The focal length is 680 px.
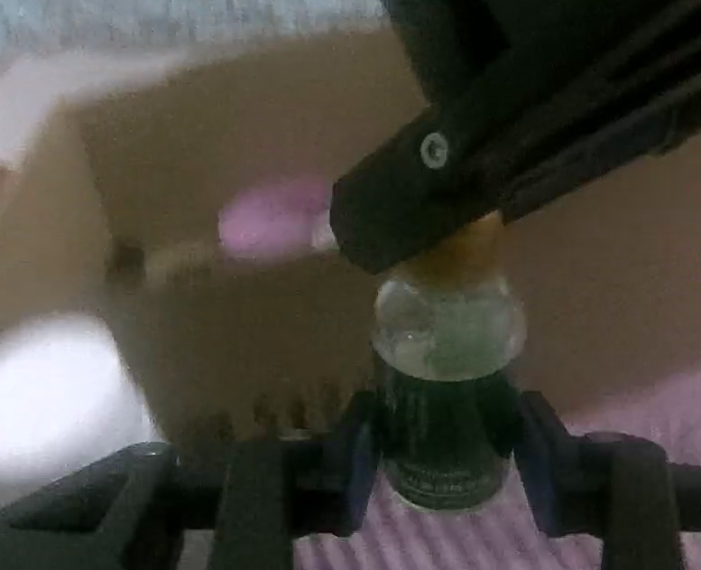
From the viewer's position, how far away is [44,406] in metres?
0.157

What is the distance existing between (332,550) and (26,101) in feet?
4.771

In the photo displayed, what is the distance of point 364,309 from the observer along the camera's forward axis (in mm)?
209

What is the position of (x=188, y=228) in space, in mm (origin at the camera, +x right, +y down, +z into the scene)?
(-103, -35, 417)

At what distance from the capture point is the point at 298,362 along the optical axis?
215 mm

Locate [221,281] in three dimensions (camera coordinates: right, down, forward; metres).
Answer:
(-0.038, -0.001, 0.197)

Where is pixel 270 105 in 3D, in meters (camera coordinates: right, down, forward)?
(-0.049, -0.106, 0.389)

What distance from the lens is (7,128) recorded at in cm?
139.8

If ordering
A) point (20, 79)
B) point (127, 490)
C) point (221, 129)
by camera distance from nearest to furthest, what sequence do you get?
point (127, 490) → point (221, 129) → point (20, 79)

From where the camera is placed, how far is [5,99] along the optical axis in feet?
4.463

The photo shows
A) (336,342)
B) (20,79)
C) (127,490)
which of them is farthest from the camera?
(20,79)

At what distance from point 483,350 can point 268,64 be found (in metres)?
0.304

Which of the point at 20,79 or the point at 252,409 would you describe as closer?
the point at 252,409

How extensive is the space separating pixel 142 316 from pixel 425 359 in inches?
4.38

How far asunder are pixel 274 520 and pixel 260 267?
11.9cm

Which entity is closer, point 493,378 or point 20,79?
point 493,378

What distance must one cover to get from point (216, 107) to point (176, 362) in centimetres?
21.8

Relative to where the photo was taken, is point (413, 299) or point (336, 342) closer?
point (413, 299)

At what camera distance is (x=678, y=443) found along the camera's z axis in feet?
0.774

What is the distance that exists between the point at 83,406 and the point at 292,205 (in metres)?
0.261

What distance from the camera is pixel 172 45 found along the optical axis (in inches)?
54.32

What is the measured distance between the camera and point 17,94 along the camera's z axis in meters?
1.363

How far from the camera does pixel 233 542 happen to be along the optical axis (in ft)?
0.256
